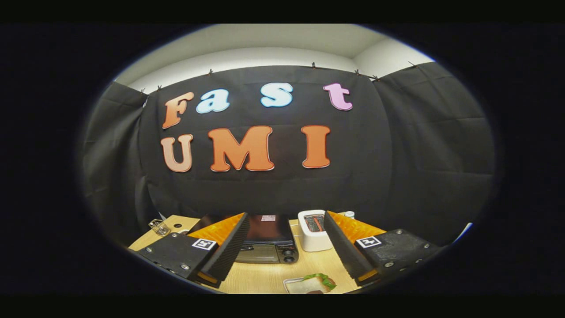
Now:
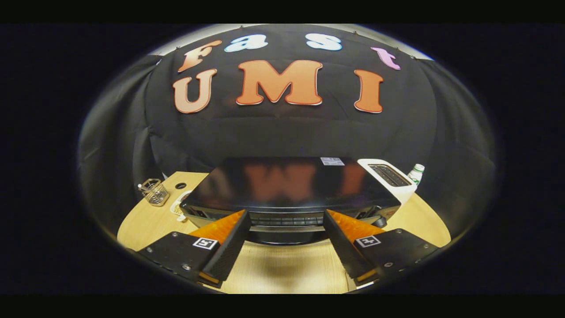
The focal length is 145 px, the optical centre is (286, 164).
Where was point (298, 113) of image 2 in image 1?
[258, 177]
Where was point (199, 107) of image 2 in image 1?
[184, 168]
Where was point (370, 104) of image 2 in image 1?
[317, 160]
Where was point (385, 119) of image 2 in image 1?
[334, 170]
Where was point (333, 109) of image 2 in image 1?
[284, 171]
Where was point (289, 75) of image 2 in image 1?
[246, 144]
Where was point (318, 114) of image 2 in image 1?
[273, 176]
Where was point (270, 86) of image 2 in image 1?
[233, 155]
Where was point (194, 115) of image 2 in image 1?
[182, 175]
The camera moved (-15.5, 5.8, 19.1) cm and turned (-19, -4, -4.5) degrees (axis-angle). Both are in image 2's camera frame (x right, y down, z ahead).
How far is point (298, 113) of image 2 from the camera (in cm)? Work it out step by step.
Same point in image 1: (258, 177)
Lens distortion: too large to triangulate
Depth ≈ 59.5 cm
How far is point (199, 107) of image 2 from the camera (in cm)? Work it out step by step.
Same point in image 1: (184, 168)
Lens distortion: too large to triangulate
Depth ≈ 58.9 cm
